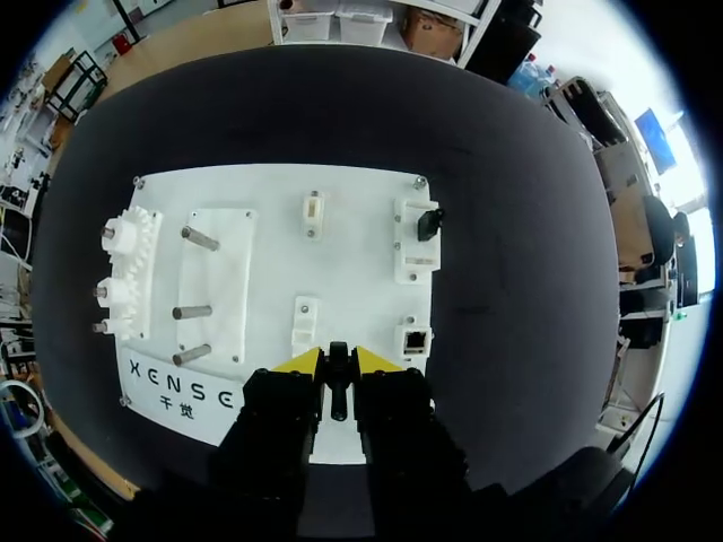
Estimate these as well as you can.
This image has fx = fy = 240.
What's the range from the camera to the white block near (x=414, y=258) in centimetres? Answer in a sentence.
The depth at the white block near (x=414, y=258) is 15.8 cm.
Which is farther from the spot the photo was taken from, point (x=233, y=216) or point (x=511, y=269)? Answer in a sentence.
Between point (x=511, y=269) and point (x=233, y=216), the one that lies farther from the camera is point (x=511, y=269).
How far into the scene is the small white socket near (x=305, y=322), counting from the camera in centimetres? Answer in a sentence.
The depth at the small white socket near (x=305, y=322) is 16.4 cm.
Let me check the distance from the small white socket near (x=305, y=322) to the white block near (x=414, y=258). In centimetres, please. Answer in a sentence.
A string stretched from the small white socket near (x=305, y=322) to the white block near (x=414, y=258) would measure 8.8 cm.
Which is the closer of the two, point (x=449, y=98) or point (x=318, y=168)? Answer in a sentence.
In the comparison between point (x=449, y=98) and point (x=318, y=168), the closer to the camera is point (x=318, y=168).
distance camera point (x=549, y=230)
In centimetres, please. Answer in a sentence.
In this image, the depth of point (x=549, y=230) is roughly 20.6 cm.
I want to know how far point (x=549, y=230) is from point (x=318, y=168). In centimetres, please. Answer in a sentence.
In the real scene, point (x=549, y=230) and point (x=318, y=168) are separated by 26.7 cm, point to point.
